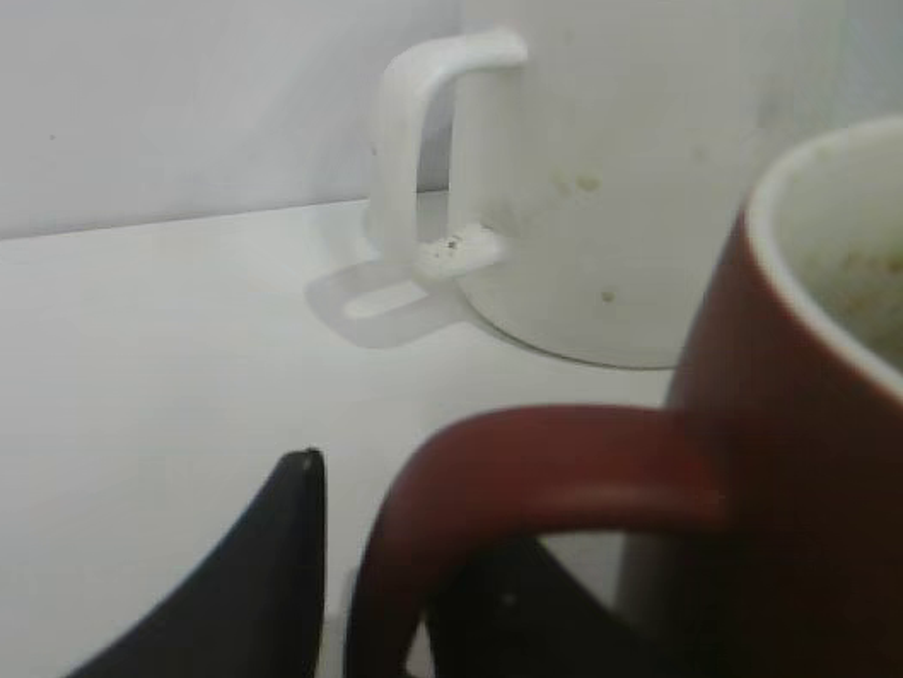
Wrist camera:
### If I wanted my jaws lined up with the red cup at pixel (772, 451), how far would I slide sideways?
0.029 metres to the right.

